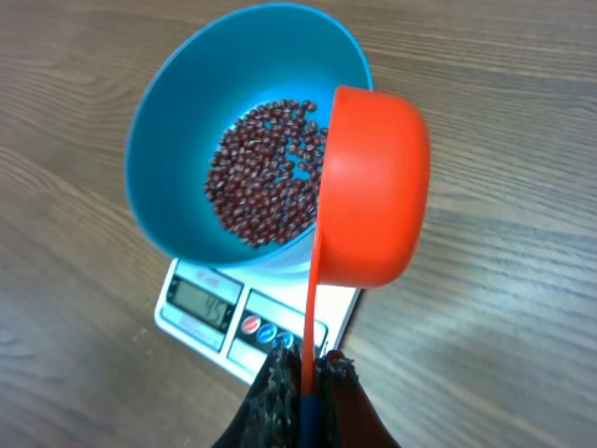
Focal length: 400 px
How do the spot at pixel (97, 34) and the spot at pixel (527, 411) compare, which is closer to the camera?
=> spot at pixel (527, 411)
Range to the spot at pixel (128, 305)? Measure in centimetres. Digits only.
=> 37.0
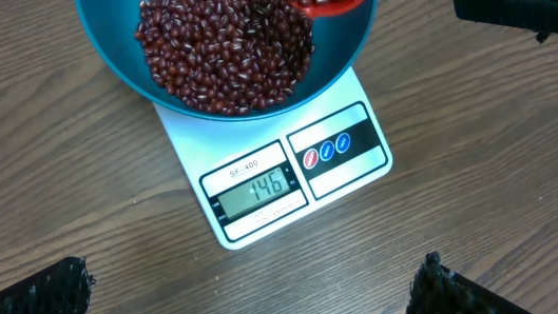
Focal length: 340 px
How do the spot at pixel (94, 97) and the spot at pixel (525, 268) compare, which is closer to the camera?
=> spot at pixel (94, 97)
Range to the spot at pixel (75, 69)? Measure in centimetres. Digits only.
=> 26.5
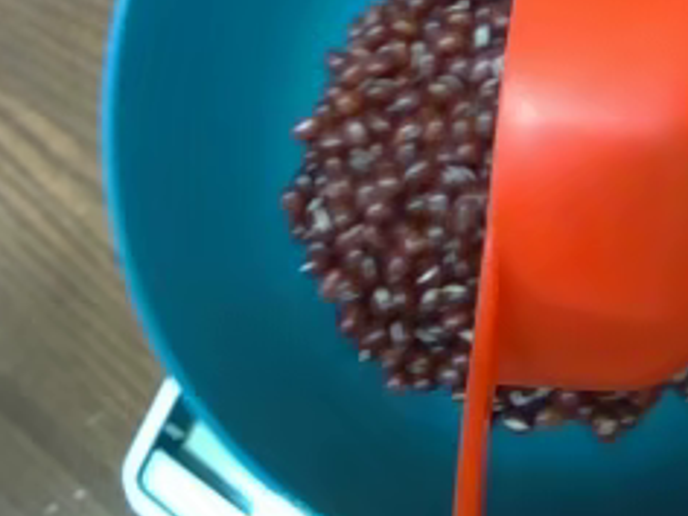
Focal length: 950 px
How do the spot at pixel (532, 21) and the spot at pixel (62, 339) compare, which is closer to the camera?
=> spot at pixel (532, 21)
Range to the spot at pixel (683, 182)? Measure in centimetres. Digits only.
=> 10.9
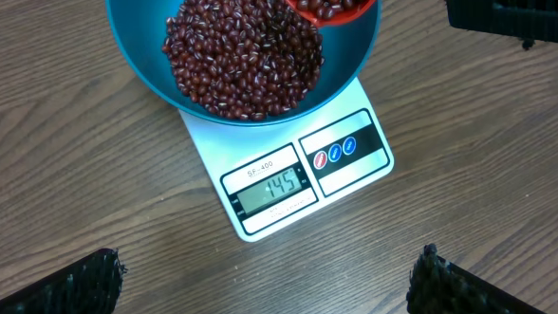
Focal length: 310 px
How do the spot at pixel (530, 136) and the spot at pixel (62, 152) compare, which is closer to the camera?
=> spot at pixel (62, 152)
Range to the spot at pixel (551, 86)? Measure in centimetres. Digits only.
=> 31.9
